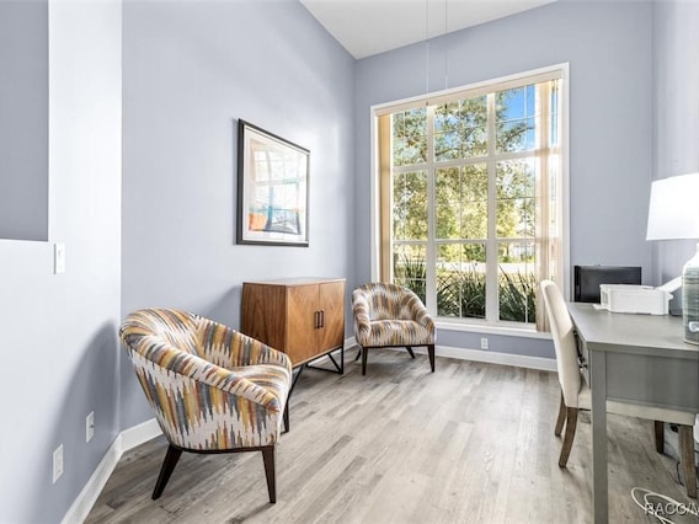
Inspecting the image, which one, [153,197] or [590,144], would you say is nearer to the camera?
[153,197]

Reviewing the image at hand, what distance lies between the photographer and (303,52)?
11.6 ft

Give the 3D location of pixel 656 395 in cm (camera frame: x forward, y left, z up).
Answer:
(131, -107, -47)

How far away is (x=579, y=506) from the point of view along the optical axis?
1.57m

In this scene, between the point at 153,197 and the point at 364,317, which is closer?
the point at 153,197

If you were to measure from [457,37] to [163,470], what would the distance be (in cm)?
446

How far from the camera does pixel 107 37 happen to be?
177 centimetres

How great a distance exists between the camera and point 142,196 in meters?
2.08

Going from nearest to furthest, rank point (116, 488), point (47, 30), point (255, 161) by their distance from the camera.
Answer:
point (47, 30) → point (116, 488) → point (255, 161)

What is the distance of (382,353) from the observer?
4.03 m

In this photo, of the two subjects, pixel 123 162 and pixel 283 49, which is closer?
pixel 123 162

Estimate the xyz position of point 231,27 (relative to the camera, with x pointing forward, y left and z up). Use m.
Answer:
(2.71, 0.87, 1.74)

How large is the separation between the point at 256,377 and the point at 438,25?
152 inches

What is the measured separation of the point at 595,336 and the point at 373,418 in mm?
1477

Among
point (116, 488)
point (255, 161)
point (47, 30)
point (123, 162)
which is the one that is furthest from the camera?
point (255, 161)

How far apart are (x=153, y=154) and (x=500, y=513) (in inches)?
99.1

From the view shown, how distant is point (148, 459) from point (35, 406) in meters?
0.97

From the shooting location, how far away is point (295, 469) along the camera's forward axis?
6.01ft

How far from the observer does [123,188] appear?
1.97 metres

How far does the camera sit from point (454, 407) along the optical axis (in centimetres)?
261

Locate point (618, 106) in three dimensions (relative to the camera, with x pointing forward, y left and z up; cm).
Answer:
(321, -231, 134)

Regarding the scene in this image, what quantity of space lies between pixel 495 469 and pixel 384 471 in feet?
1.82

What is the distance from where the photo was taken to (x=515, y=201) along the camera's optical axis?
373cm
